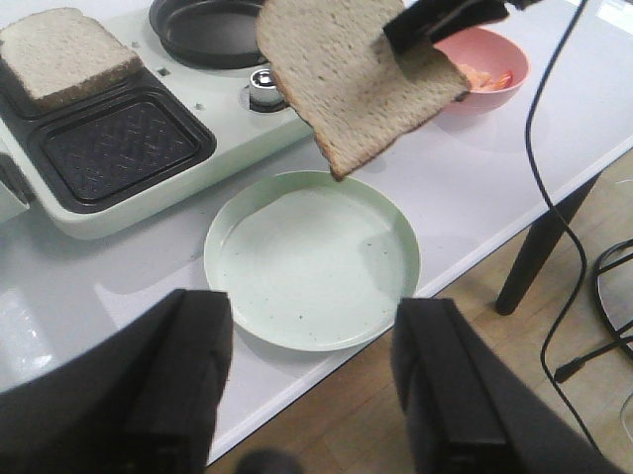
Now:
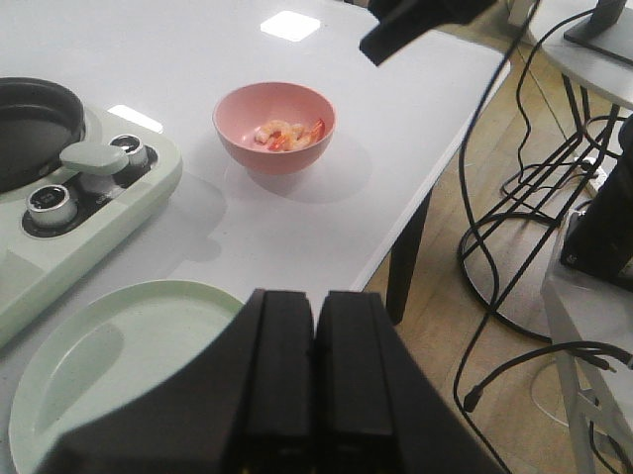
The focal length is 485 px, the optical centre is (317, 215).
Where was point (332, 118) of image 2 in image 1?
[524, 72]
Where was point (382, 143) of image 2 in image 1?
[566, 111]
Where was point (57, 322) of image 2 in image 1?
[246, 184]
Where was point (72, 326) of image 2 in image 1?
[260, 188]
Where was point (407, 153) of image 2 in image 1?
[590, 126]
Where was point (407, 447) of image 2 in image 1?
on the gripper
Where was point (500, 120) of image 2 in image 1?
out of view
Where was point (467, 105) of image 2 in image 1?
out of view
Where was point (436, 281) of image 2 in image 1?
[561, 287]
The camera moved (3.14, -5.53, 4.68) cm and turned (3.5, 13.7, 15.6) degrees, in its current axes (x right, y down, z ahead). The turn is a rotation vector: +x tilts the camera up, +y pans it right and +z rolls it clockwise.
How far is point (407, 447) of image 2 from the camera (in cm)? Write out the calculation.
In image 1: it moves with the camera, so can't triangulate
Depth ≈ 6.6 cm
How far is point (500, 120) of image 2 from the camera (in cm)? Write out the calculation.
In image 1: out of view, so can't triangulate
Depth ≈ 208.6 cm
